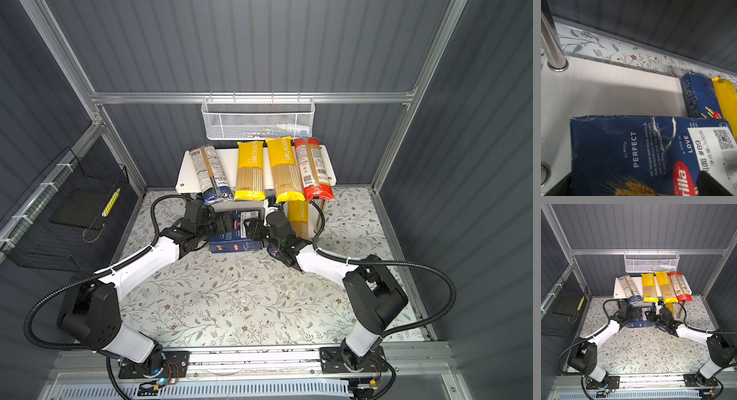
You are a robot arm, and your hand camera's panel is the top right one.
How far are the fingers' ends from the narrow blue Barilla box located at (x=698, y=96)?
=> That's about 21.9 cm.
